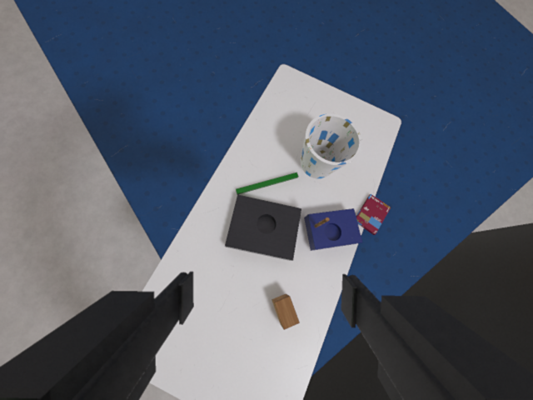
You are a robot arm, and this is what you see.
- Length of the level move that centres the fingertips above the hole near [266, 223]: 8.7 cm
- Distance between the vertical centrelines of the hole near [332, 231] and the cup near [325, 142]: 14.0 cm
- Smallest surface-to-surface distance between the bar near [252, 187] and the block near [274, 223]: 0.6 cm
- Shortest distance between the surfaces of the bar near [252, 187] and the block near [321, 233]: 7.6 cm
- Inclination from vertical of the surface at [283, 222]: 90°
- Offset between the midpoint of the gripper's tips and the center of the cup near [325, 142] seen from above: 24.4 cm
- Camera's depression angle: 73°
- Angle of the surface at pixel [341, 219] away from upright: 90°
